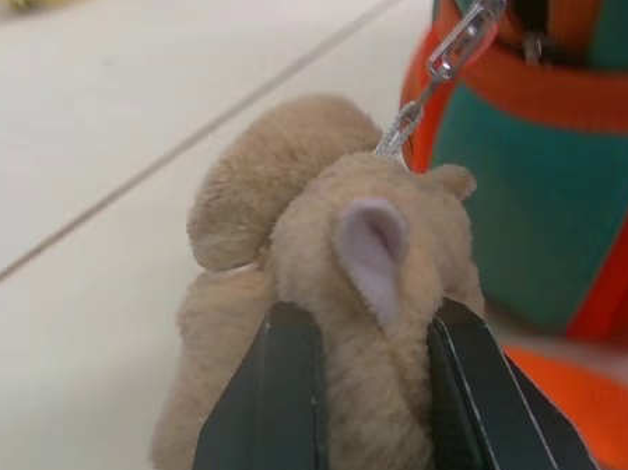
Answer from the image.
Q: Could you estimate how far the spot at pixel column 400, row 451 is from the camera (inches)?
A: Around 2.8in.
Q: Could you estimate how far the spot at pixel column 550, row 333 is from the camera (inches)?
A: Around 5.7in.
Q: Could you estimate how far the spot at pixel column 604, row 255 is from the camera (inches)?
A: Around 4.9in.
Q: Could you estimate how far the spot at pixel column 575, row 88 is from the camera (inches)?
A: Around 4.3in.
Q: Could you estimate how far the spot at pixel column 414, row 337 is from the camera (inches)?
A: Around 3.0in.
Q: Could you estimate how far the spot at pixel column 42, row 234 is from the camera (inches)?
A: Around 8.1in.
